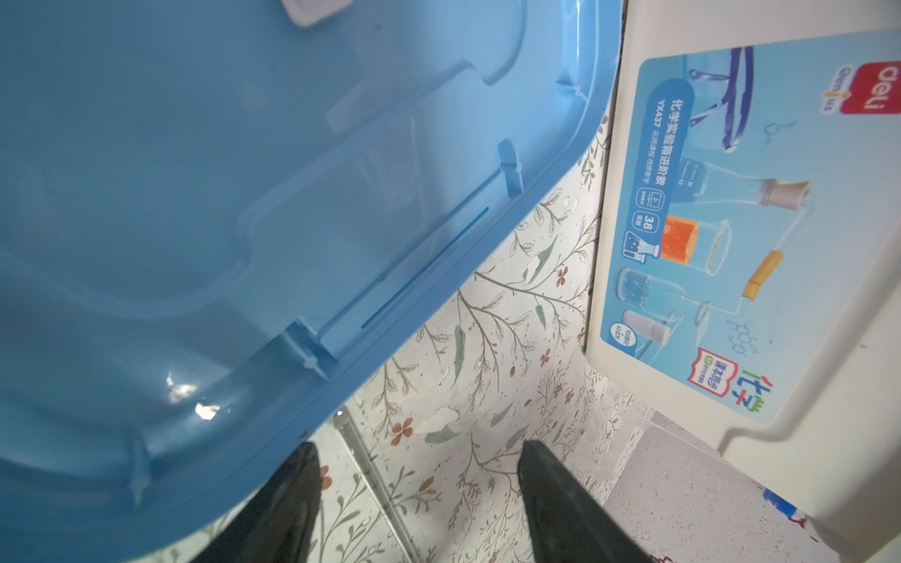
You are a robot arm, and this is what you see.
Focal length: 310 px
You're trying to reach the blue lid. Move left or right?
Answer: Left.
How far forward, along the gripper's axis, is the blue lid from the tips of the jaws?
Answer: Around 0.022 m.
